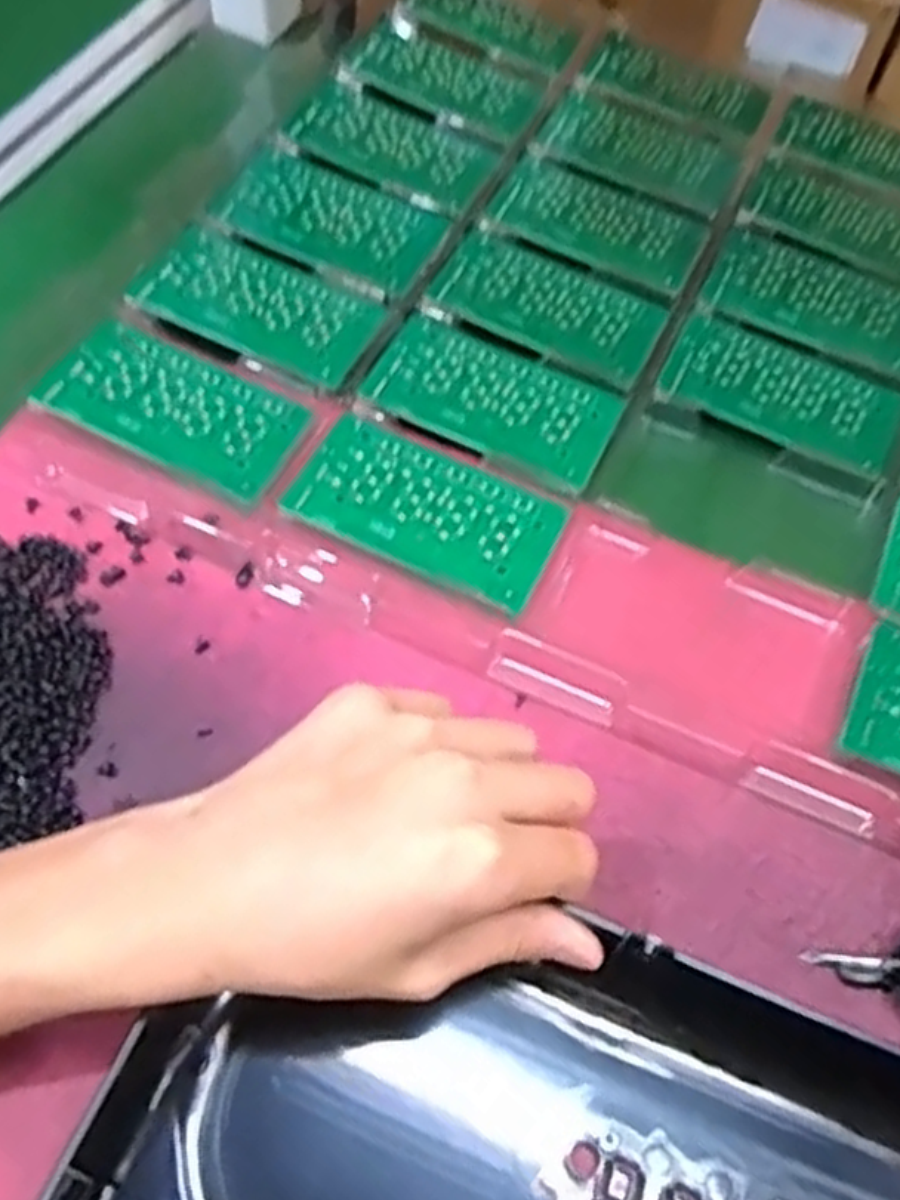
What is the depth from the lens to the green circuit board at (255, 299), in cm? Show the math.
Edge pixels: (155, 263), (364, 353)
Real size across the view ≈ 10.5 cm
Size in pixels = √((364 − 155)² + (353 − 263)²) = 228 px
Focal length ≈ 1030 px
Depth = focal length × real size / size in pixels = 1030 × 10.5 / 228 = 47.4 cm
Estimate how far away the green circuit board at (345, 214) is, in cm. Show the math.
Edge pixels: (233, 183), (431, 262)
Real size across the view ≈ 10.6 cm
Size in pixels = √((431 − 233)² + (262 − 183)²) = 213 px
Depth = focal length × real size / size in pixels = 1030 × 10.6 / 213 = 51.3 cm
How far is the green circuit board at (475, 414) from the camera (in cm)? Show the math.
Edge pixels: (381, 353), (605, 448)
Real size across the view ≈ 10.9 cm
Size in pixels = √((605 − 381)² + (448 − 353)²) = 243 px
Depth = focal length × real size / size in pixels = 1030 × 10.9 / 243 = 46.2 cm
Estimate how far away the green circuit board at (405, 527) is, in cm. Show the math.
Edge pixels: (308, 459), (545, 565)
Real size across the view ≈ 10.7 cm
Size in pixels = √((545 − 308)² + (565 − 459)²) = 260 px
Depth = focal length × real size / size in pixels = 1030 × 10.7 / 260 = 42.4 cm
